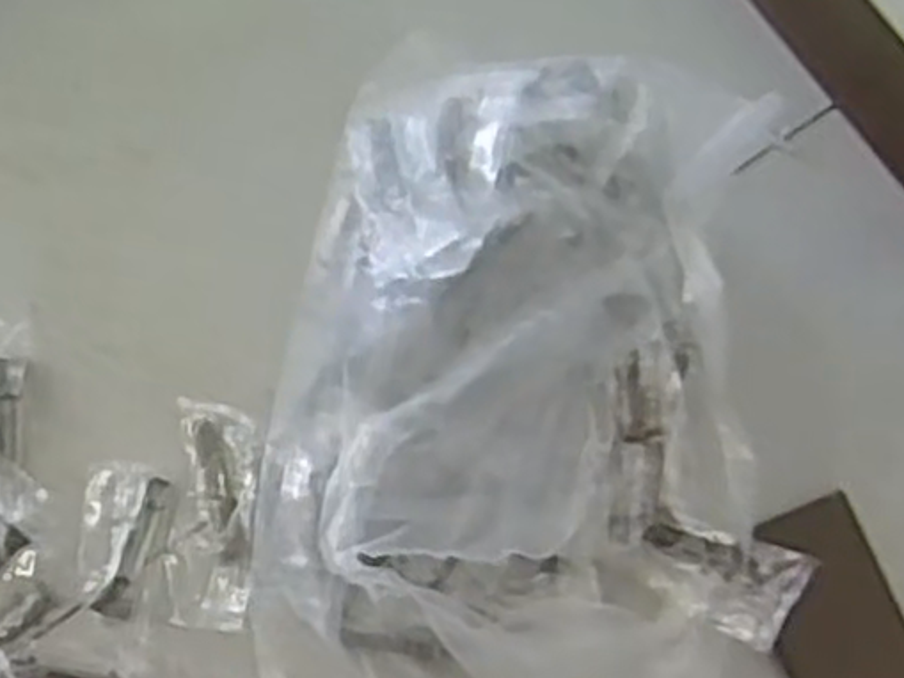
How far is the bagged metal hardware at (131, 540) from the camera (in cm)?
51.7
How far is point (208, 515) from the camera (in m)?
0.515
